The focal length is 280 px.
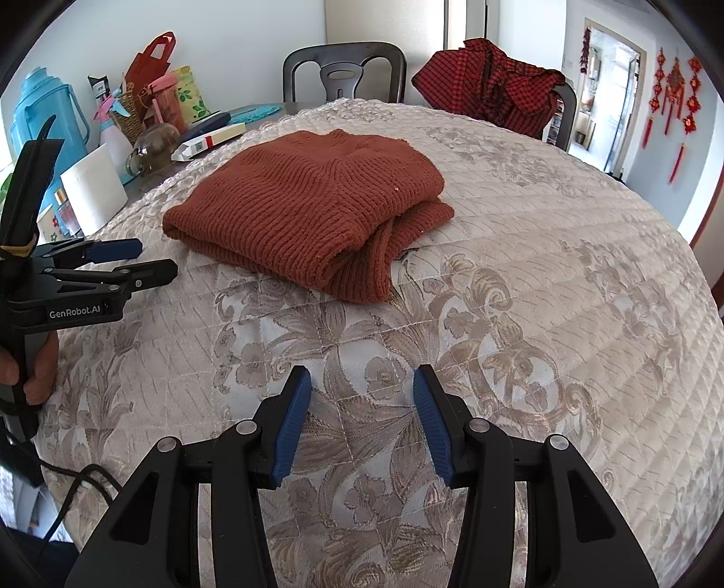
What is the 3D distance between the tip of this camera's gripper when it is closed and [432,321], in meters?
0.048

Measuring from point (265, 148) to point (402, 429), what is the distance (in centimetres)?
22.9

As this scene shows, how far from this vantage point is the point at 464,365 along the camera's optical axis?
5.01 inches

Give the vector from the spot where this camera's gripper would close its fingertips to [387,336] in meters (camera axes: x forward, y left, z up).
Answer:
(0.010, -0.013, 0.020)

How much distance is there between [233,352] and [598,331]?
224 mm

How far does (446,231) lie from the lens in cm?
19.3

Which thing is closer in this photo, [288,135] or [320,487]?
[320,487]

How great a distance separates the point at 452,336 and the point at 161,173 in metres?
0.493

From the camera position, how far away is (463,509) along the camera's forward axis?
85 millimetres

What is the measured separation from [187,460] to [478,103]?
2.831ft

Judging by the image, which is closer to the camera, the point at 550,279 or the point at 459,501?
the point at 459,501

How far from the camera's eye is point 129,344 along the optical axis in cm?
13.4

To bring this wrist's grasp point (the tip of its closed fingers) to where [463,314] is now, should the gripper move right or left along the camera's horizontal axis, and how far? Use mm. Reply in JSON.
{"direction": "right", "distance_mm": 56}

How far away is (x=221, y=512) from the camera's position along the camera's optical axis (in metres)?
0.044

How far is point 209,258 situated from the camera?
18.2 centimetres

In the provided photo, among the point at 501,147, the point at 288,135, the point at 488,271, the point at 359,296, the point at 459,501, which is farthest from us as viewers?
the point at 501,147

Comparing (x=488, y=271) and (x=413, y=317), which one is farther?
(x=488, y=271)

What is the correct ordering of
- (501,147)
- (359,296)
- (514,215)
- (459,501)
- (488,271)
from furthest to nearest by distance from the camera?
1. (501,147)
2. (514,215)
3. (488,271)
4. (359,296)
5. (459,501)

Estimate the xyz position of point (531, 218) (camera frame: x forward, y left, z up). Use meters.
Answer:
(0.211, -0.156, 0.078)

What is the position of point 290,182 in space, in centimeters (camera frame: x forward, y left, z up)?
(17.0, 4.7, 8.1)

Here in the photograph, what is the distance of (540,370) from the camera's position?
0.400 feet

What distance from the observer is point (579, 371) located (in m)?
0.118

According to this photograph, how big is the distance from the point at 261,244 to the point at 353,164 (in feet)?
0.282

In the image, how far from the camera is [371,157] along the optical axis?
18.3 cm

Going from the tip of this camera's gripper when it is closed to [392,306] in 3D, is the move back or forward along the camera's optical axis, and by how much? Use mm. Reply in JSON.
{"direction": "forward", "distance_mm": 22}

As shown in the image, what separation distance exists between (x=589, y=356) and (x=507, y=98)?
738 millimetres

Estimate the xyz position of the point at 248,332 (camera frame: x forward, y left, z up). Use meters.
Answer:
(0.142, 0.061, -0.016)
